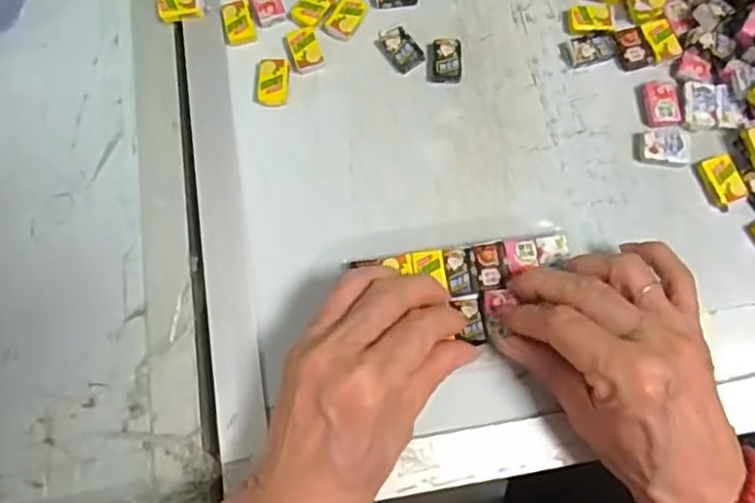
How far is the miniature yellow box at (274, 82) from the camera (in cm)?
39.0
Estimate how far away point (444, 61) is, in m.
0.39
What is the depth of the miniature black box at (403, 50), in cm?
39.6
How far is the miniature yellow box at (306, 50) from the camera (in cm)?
39.6
